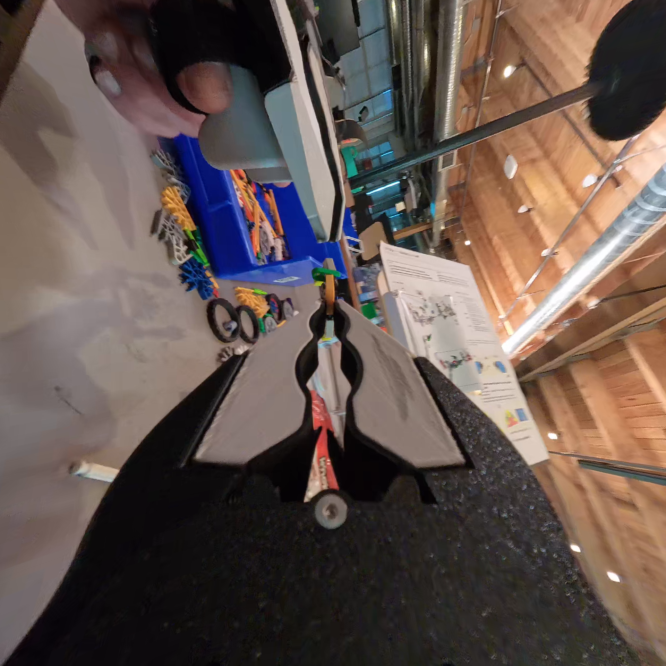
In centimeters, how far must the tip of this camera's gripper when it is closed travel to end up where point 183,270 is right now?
16.2

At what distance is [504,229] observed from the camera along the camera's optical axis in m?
4.959

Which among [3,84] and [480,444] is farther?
[3,84]

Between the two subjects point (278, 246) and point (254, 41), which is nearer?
point (254, 41)

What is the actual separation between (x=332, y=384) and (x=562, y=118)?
4764mm

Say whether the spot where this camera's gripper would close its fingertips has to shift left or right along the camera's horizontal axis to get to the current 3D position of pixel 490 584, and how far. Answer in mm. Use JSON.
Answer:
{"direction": "right", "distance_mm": 24}

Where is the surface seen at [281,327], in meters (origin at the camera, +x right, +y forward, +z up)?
(-0.020, 0.110, 0.002)

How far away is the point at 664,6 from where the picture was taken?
845mm

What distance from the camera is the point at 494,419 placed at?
491mm

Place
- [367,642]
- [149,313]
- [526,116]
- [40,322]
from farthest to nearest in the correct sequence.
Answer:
[526,116]
[149,313]
[40,322]
[367,642]

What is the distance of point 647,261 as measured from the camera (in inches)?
104.97

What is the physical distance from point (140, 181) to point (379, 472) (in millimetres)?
272

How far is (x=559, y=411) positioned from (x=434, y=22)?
23.235 ft

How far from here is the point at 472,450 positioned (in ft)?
0.219

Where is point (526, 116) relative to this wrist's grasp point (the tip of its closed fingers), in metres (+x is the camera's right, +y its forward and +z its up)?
(0.735, 0.912, 0.809)

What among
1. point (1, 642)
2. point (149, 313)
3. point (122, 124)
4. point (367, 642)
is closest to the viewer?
point (367, 642)

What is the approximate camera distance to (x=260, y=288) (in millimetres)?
389

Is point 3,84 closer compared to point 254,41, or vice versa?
point 254,41

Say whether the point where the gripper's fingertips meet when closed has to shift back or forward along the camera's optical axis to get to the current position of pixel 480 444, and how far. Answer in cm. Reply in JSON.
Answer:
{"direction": "back", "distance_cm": 8.4}

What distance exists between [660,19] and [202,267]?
5.135 feet

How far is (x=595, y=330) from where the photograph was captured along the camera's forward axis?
2.786 m

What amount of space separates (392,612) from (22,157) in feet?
0.788

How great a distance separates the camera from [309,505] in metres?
0.052

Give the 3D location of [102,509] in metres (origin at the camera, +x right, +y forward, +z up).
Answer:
(-0.045, 0.055, -0.035)

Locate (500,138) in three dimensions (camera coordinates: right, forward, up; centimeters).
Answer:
(253.4, 423.0, 294.3)

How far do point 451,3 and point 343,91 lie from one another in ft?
5.785

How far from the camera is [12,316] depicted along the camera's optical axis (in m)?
0.126
